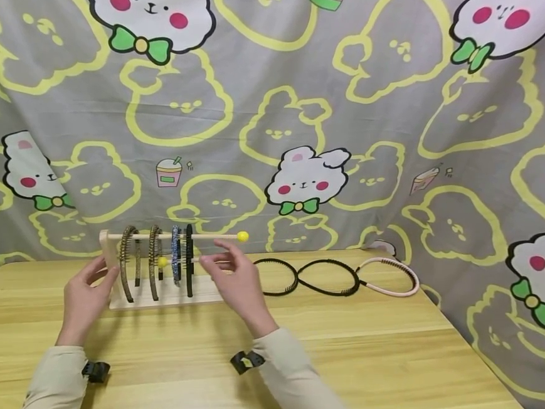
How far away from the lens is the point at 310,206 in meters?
0.740

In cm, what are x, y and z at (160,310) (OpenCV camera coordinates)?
(-23.1, 24.4, 57.7)

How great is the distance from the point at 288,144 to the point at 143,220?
1.254ft

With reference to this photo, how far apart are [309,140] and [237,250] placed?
0.338 m

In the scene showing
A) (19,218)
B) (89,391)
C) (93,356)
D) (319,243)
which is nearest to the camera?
(89,391)

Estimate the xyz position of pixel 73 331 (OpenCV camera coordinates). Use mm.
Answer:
(-293, 209, 394)

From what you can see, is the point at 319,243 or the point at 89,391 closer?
the point at 89,391

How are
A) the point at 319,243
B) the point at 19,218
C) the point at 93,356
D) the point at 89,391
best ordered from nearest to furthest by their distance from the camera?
the point at 89,391
the point at 93,356
the point at 19,218
the point at 319,243

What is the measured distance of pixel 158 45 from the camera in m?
0.488

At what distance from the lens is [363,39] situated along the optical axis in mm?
579

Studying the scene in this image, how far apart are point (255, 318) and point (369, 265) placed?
45.3 cm

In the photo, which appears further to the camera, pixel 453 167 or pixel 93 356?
pixel 453 167

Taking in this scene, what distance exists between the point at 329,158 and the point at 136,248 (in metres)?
0.478

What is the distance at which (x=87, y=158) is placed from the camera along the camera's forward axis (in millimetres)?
528

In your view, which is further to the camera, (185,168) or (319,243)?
(319,243)

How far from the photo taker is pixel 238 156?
0.632m

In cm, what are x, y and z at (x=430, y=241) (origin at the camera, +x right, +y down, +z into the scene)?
(35.3, 9.4, 71.1)

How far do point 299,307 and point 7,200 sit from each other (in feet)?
2.168

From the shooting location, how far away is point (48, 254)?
635 mm

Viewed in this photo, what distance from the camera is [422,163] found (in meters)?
0.634

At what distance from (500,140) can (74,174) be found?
2.556ft

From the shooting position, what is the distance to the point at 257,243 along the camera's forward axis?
0.765m

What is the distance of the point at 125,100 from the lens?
1.674 feet
